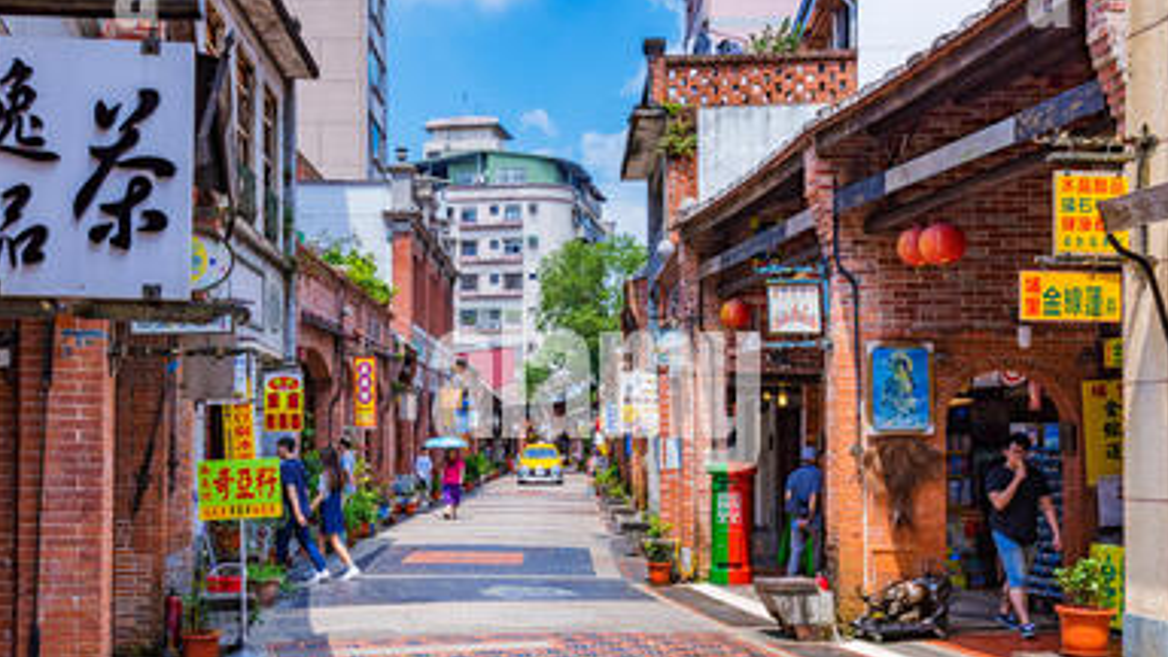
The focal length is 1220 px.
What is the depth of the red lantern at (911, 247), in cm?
1137.5
